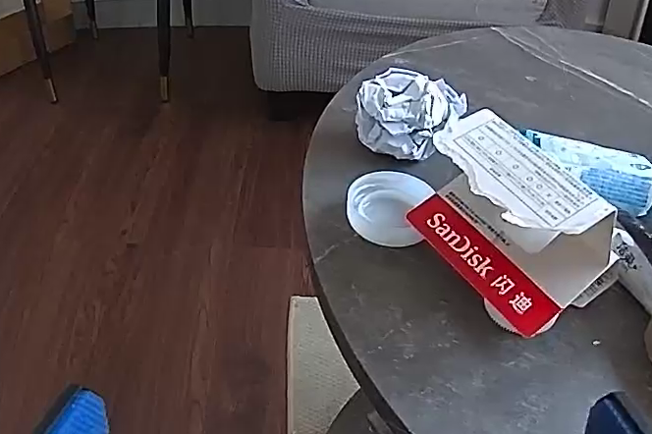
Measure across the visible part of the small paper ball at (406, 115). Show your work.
Real size ≈ 4.4 cm
Edges: (395, 157), (420, 71)
Size in the image = √((420 - 395)² + (157 - 71)²) = 90 px
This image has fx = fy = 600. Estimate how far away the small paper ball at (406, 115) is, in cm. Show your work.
Distance = focal length · real size / size in the image = 600 · 4.4 / 90 = 29.3 cm
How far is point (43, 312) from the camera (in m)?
0.862
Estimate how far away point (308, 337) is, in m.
0.870
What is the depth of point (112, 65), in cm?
151.6
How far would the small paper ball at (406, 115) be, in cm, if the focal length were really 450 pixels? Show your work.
Distance = focal length · real size / size in the image = 450 · 4.4 / 90 = 22.0 cm
